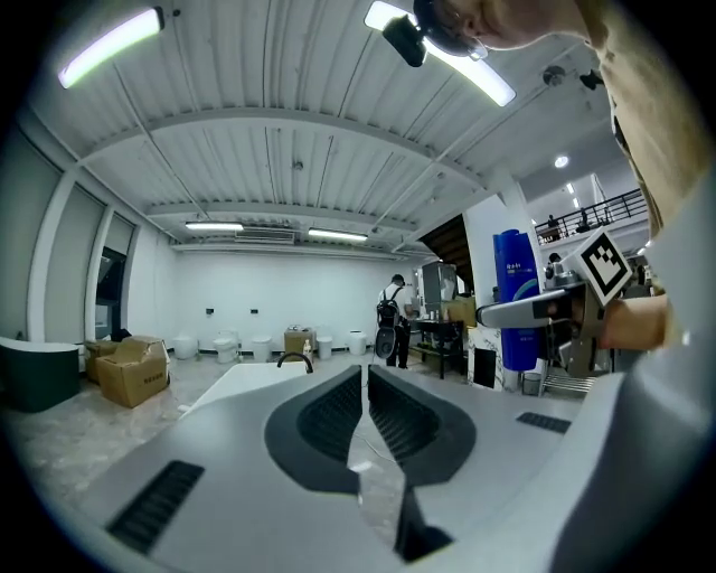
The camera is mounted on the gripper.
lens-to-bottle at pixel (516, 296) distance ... 16 centimetres
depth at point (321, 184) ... 222 centimetres
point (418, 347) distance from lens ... 282 centimetres
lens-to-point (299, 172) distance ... 194 centimetres
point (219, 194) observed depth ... 202 centimetres
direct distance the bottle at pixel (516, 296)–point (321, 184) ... 265 centimetres
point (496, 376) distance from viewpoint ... 131 centimetres
